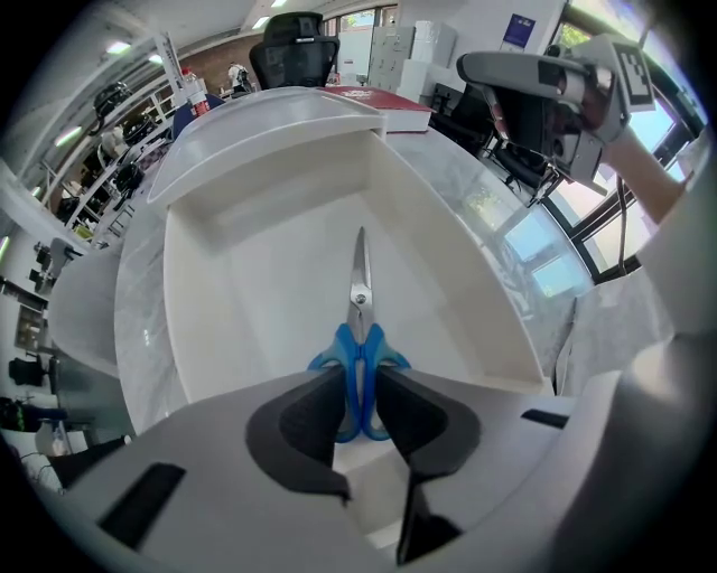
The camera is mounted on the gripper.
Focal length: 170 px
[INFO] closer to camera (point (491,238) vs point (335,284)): Point (335,284)
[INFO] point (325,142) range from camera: 10.6 centimeters
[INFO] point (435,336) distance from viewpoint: 11.9 centimeters
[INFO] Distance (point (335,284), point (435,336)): 8.5 centimeters
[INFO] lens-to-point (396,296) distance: 12.6 centimeters
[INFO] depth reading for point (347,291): 12.6 centimeters
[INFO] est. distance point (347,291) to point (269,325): 6.2 centimeters
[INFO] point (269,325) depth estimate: 11.1 centimeters
